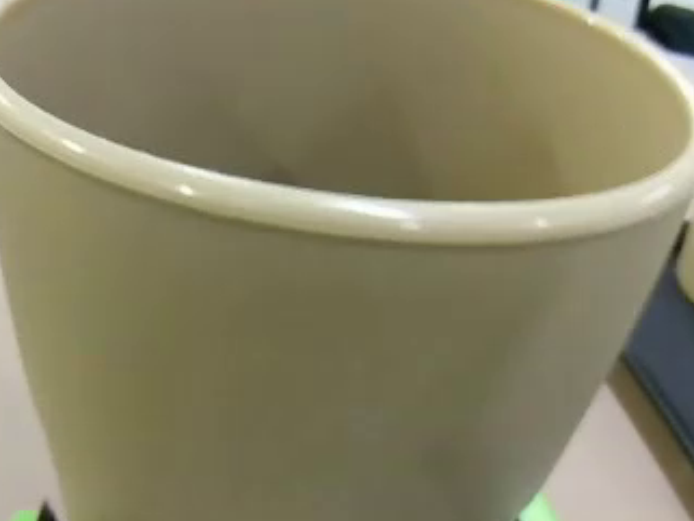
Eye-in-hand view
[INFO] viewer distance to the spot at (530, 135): 10.7 centimeters
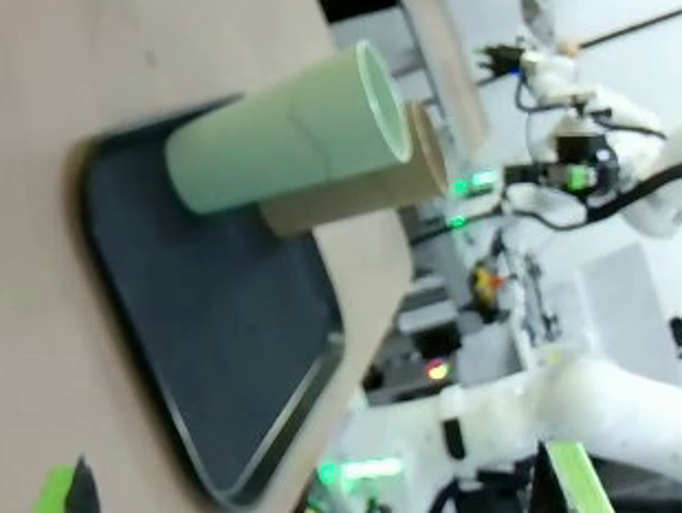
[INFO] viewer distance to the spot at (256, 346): 61.4 centimeters
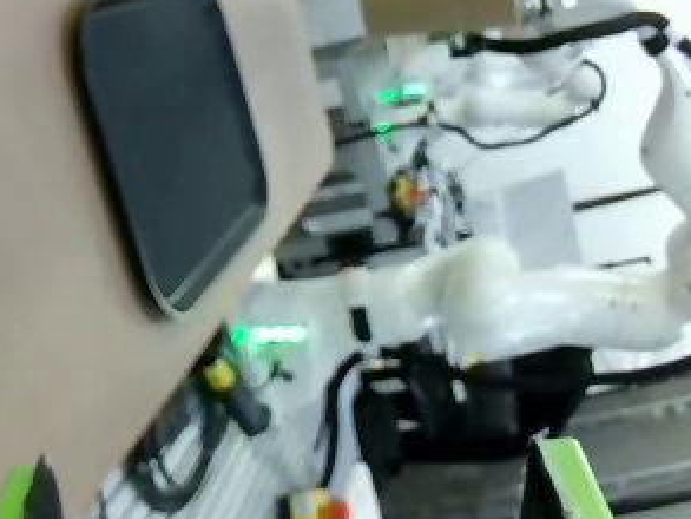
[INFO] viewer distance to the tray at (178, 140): 74.1 centimeters
